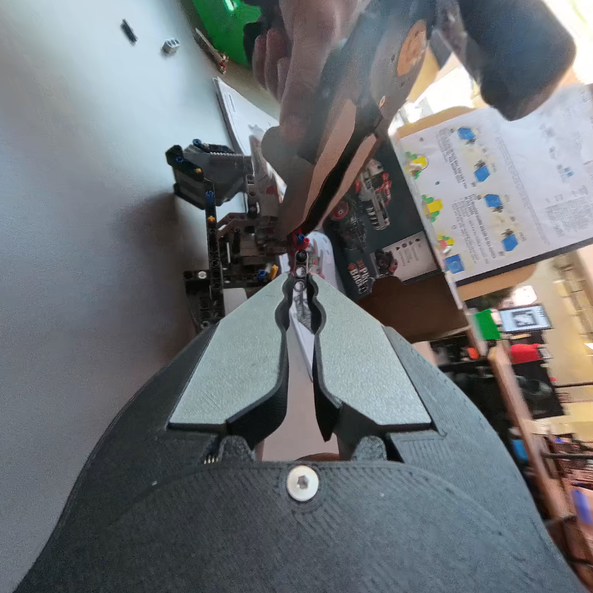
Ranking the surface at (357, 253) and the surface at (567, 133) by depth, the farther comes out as the surface at (567, 133).
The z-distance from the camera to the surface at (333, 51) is six inches.
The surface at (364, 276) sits sixteen inches from the camera.
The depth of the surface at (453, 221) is nineteen inches.
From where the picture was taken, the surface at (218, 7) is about thirteen inches away.
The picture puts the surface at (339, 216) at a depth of seventeen inches.
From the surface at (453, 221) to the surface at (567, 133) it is eleven inches.
